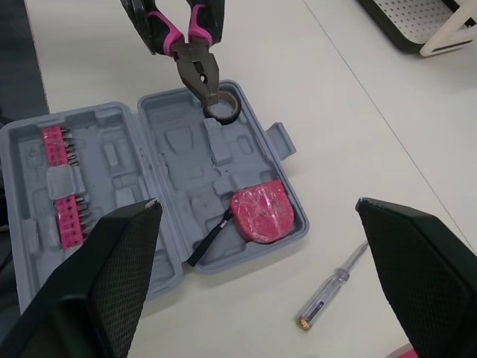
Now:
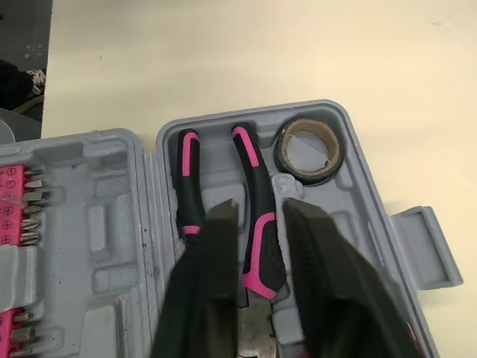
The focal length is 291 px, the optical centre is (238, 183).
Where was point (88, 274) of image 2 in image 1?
[110, 178]
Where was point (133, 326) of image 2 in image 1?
[142, 194]
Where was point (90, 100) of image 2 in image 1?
[86, 91]
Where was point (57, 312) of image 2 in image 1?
[97, 197]
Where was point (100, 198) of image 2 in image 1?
[109, 141]
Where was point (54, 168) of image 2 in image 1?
[75, 129]
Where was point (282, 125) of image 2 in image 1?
hidden
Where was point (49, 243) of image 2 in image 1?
[83, 167]
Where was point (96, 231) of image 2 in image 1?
[110, 157]
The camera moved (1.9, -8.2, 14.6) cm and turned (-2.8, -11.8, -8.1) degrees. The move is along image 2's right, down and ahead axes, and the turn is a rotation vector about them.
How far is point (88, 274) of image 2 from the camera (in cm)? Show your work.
Same point in image 1: (110, 178)
Lens distortion: small
Without the rotation = (110, 178) rotated by (2.8, 11.8, 8.1) degrees = (179, 152)
Parallax in y = 152 − 274 = -122 px
Pixels from centre = 152 − 183 = -31 px
Depth = (focal length × move down − pixels from centre × move ahead) ÷ parallax = (291 × (-8.2) − (-31) × 14.6) ÷ (-122) = (-2386.2 − (-452.6)) ÷ (-122) = -1933.6 ÷ (-122) = 15.8 cm
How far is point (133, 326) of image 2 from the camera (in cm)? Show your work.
Same point in image 1: (142, 194)
Lens distortion: small
Without the rotation = (142, 194) rotated by (2.8, 11.8, 8.1) degrees = (205, 171)
Parallax in y = 171 − 326 = -155 px
Pixels from centre = 171 − 183 = -12 px
Depth = (focal length × move down − pixels from centre × move ahead) ÷ parallax = (291 × (-8.2) − (-12) × 14.6) ÷ (-155) = (-2386.2 − (-175.2)) ÷ (-155) = -2211 ÷ (-155) = 14.3 cm
